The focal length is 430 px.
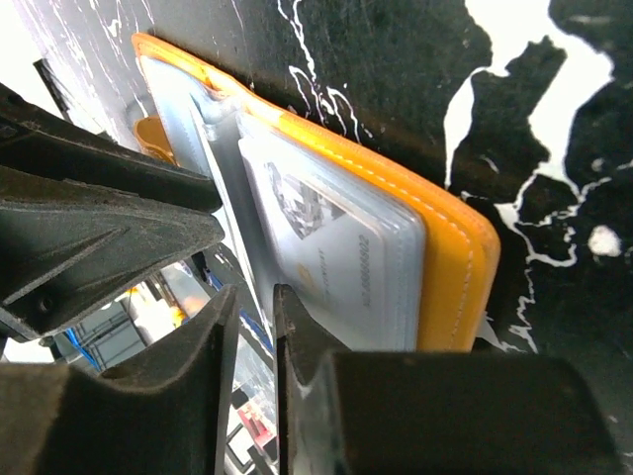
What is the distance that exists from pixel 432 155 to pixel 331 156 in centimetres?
2.2

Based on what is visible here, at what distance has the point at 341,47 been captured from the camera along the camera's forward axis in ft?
0.269

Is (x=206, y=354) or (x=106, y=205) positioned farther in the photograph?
(x=106, y=205)

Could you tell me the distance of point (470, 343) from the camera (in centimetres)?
9.0

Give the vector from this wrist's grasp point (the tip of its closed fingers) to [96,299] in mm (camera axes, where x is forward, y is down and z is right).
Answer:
(9, 5, -62)

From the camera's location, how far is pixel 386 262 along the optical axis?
0.285 ft

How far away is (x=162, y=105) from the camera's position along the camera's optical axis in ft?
0.523

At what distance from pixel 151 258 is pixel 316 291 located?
72 millimetres

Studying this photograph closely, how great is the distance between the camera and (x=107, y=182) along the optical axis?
0.157 metres

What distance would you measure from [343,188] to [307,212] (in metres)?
0.018

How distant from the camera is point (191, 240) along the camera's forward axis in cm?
15.8

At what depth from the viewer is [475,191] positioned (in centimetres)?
7.6

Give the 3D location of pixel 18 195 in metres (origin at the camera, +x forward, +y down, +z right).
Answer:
(0.119, -0.013, -0.089)

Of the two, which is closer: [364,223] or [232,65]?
[364,223]

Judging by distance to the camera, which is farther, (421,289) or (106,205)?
(106,205)

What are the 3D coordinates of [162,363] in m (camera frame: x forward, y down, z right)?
(0.075, 0.023, -0.028)

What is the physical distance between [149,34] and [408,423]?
0.170 meters

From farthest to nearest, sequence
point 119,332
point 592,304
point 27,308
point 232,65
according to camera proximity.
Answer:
point 119,332, point 27,308, point 232,65, point 592,304

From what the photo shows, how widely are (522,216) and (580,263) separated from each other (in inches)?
0.41

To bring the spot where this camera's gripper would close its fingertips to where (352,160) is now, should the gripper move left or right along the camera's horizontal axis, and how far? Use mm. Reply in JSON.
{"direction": "right", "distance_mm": 29}

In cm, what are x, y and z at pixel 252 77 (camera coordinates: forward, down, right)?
(11.5, -4.3, -1.7)

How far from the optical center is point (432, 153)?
79mm

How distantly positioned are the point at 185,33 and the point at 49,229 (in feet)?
0.258

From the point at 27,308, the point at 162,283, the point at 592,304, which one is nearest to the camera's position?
the point at 592,304

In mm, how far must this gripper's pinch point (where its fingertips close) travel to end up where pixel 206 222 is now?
32

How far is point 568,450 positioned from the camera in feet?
0.102

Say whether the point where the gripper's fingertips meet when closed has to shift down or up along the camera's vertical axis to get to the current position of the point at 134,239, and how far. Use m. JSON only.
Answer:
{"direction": "up", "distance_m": 0.018}
